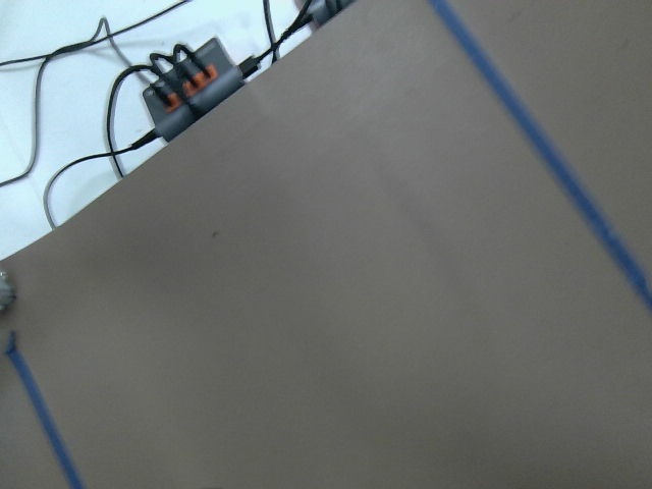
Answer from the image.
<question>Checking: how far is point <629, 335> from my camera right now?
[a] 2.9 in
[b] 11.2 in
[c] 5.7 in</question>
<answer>b</answer>
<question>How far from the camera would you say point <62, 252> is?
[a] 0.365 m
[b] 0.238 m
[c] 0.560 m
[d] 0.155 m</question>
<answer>a</answer>
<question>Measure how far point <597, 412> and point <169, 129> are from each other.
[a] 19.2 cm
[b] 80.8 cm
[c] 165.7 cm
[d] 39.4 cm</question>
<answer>d</answer>
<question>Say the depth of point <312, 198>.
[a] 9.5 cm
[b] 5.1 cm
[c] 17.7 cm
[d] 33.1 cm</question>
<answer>d</answer>
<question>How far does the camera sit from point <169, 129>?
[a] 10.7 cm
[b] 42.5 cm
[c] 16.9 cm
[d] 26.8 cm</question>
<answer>b</answer>
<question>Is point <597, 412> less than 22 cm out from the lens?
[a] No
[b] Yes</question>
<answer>a</answer>
